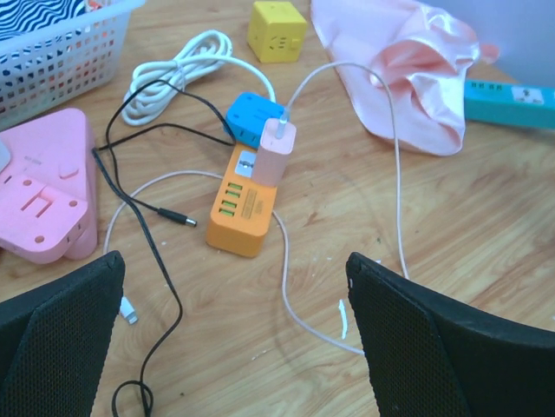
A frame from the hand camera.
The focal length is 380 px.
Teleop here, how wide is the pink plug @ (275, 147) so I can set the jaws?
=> 1.0 inches
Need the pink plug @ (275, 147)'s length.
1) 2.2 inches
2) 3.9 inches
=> 1
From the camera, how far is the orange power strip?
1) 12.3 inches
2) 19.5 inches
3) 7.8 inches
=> 1
